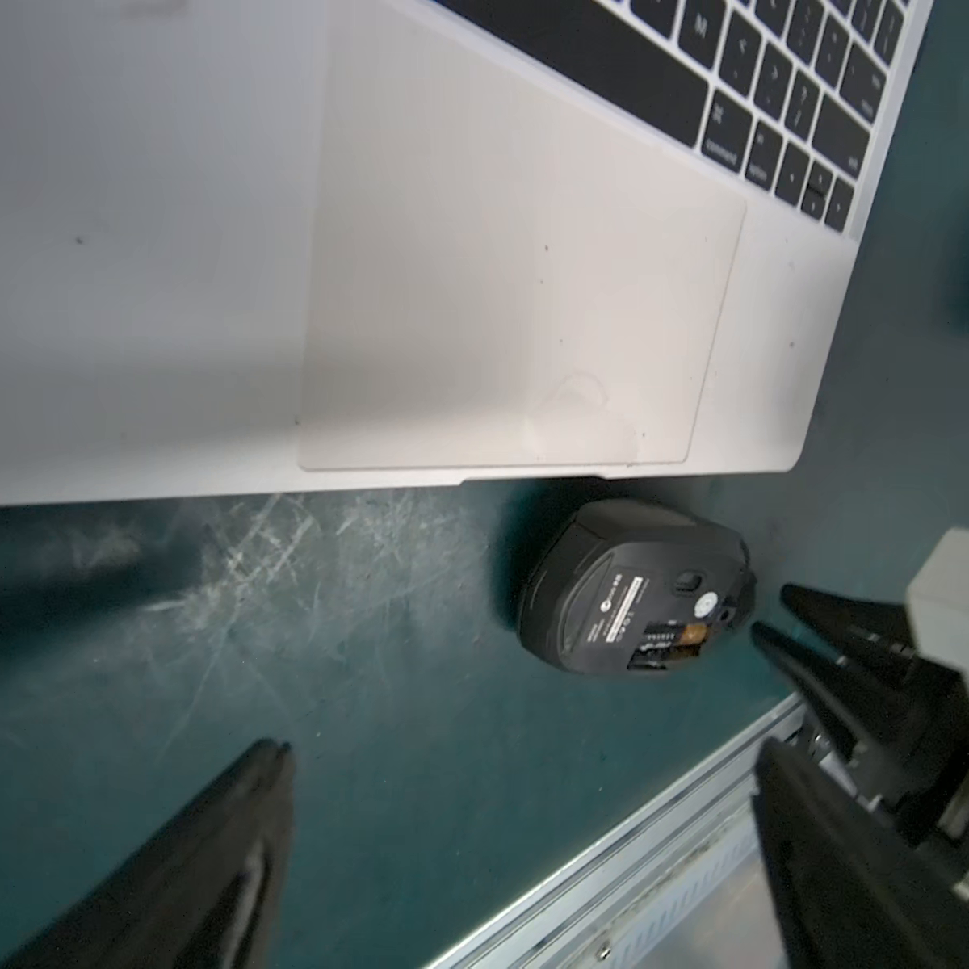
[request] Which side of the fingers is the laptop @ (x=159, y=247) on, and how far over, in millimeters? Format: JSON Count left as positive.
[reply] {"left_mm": 63}
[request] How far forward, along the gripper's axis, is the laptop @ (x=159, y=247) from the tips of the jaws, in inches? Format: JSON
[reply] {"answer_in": 1.4}
